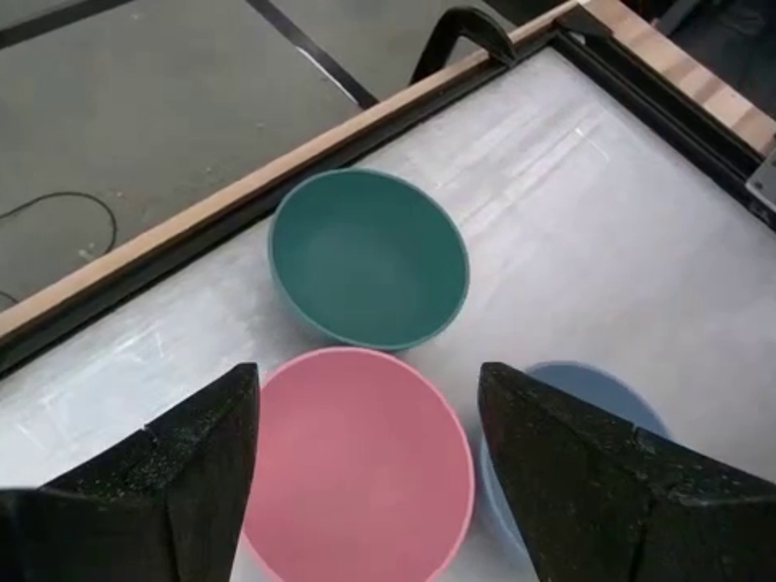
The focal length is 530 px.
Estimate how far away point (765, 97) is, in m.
2.166
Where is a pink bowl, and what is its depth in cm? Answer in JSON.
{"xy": [359, 508], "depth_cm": 35.5}
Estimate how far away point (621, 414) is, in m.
0.384
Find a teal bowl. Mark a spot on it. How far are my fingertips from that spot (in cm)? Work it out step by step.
Where the fingertips would meet: at (372, 388), depth ≈ 11.0 cm
Teal bowl: at (367, 249), depth ≈ 44.2 cm
Ahead = object depth - fingertip depth = 44.2 - 11.0 = 33.2 cm
Right of the fingertips ≈ 2.7 cm
Down from the fingertips ≈ -5.8 cm
Straight-line distance = √(ahead² + right² + down²) = √(33.2² + 2.7² + (-5.8)²) = 33.8 cm
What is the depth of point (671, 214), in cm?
58.1
